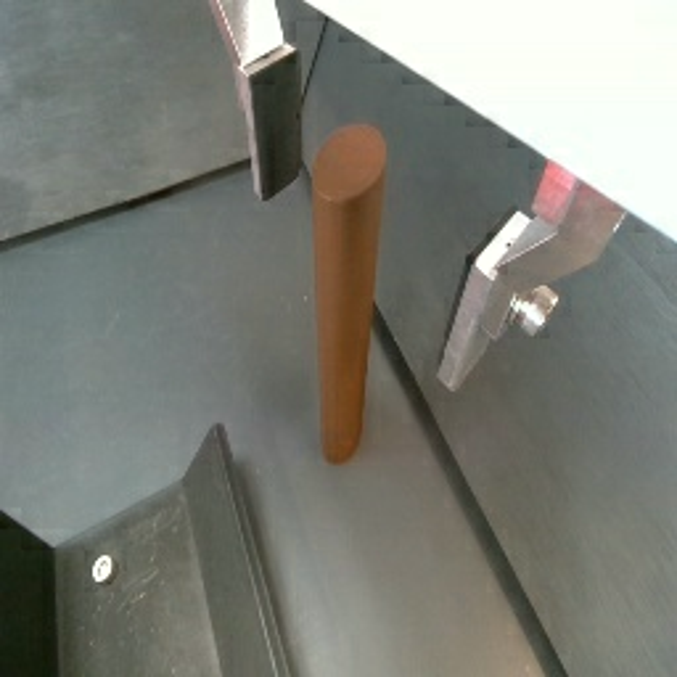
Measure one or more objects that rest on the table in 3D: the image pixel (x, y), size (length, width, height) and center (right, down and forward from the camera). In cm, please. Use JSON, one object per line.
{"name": "brown cylindrical rod", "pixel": [347, 173], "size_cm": [3.1, 2.3, 15.1], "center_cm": [0.3, 0.2, 19.9]}

